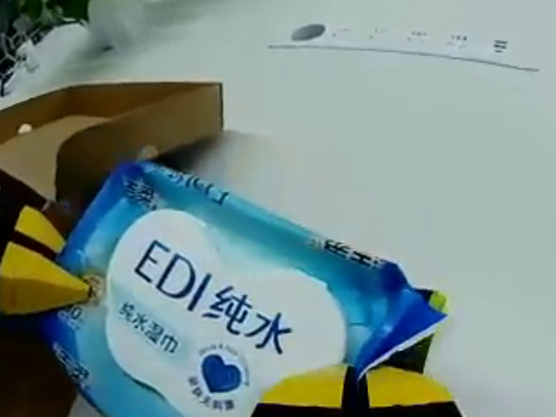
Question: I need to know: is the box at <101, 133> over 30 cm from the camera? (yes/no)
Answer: No.

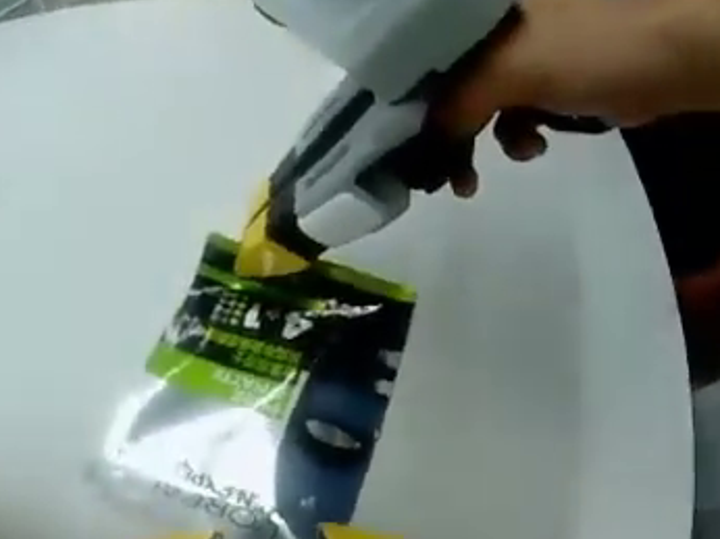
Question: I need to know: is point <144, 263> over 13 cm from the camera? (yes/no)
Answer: Yes.

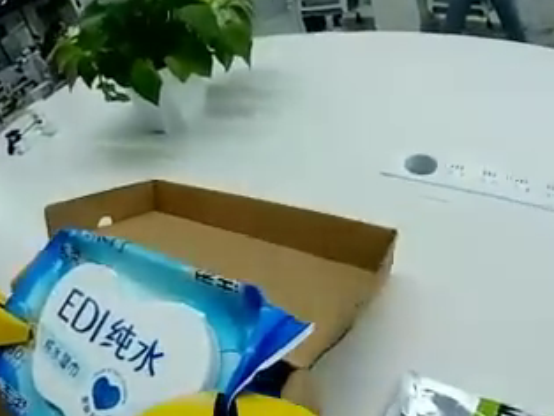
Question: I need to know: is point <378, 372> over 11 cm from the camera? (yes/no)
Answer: Yes.

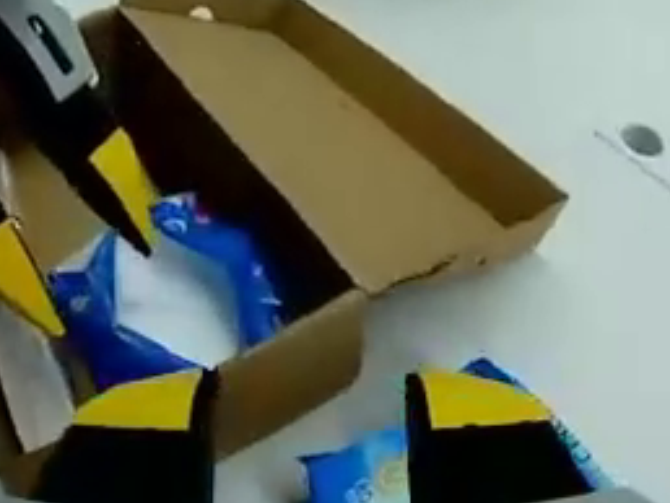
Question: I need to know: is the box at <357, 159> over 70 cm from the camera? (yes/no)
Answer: No.

